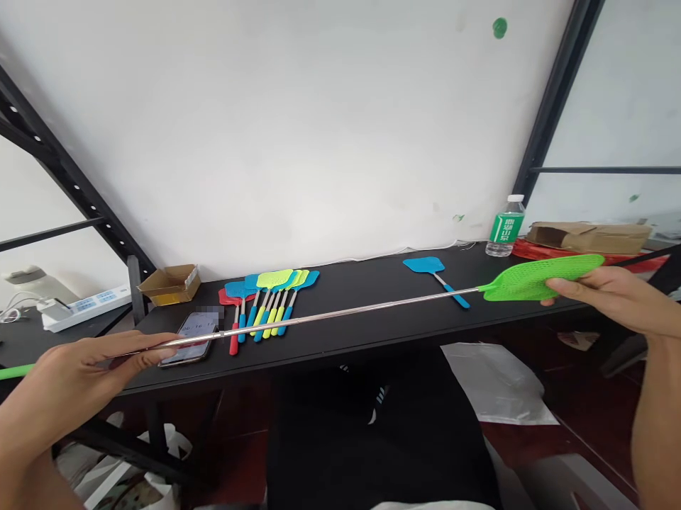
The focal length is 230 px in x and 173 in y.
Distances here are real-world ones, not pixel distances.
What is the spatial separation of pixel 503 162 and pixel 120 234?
1.094m

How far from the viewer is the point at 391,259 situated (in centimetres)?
77.5

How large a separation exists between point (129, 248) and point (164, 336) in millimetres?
551

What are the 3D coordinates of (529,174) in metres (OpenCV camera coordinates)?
(0.553, -0.313, 0.678)

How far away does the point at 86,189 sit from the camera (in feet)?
1.670

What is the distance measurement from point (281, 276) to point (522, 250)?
706 millimetres

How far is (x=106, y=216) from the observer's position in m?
0.539

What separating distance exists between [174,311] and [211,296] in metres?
0.091

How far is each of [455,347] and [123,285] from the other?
143.1 cm

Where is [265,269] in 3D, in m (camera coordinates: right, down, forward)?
(-0.254, 0.065, 0.751)

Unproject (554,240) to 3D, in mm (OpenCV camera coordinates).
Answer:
(656, -59, 713)

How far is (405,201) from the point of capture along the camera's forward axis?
2.273 feet

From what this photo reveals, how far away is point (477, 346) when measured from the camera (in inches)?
44.89

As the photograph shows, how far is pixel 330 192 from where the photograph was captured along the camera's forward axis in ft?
2.086

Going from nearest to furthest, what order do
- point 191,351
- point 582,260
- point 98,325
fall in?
1. point 582,260
2. point 191,351
3. point 98,325

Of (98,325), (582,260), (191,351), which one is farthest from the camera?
(98,325)

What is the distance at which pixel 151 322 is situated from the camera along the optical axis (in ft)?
1.727

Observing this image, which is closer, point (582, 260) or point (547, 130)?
point (582, 260)

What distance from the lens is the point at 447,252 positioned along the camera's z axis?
0.795 meters

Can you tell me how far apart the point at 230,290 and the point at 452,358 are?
1127mm

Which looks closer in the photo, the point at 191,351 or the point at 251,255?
the point at 191,351

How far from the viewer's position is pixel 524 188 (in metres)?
0.698

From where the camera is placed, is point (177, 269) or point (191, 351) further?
point (177, 269)
